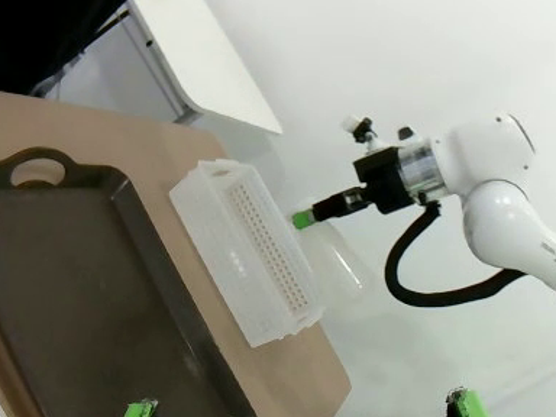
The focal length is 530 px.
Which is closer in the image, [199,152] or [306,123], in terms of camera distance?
[199,152]

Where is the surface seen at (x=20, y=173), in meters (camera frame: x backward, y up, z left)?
(-0.510, 0.042, 0.271)

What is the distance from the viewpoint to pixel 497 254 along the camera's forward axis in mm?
607

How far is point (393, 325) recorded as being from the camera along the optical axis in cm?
163.4

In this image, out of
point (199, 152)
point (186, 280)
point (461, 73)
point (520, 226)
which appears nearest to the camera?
point (520, 226)

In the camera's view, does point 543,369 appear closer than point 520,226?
No

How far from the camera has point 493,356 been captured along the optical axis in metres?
1.544

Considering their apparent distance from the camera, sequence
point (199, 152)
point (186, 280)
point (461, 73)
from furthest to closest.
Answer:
point (461, 73) > point (199, 152) > point (186, 280)

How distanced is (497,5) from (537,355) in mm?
1098

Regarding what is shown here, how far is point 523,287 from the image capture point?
4.906 feet

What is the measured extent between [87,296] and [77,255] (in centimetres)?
4.8

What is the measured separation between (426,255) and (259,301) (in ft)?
3.184

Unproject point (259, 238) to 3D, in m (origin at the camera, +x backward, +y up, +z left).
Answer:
(-0.931, -0.052, 0.032)

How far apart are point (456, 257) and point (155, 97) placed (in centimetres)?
121.6

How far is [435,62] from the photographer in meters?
1.485

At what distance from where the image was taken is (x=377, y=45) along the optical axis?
153.1cm

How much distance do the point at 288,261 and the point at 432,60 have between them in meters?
0.900

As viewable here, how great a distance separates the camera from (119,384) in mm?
479

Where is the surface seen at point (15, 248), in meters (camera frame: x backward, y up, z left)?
(-0.456, -0.034, 0.250)

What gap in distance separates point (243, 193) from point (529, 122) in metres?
0.962

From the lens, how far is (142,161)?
0.758 m

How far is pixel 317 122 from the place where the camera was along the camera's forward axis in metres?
1.610

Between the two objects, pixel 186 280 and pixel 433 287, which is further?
pixel 433 287
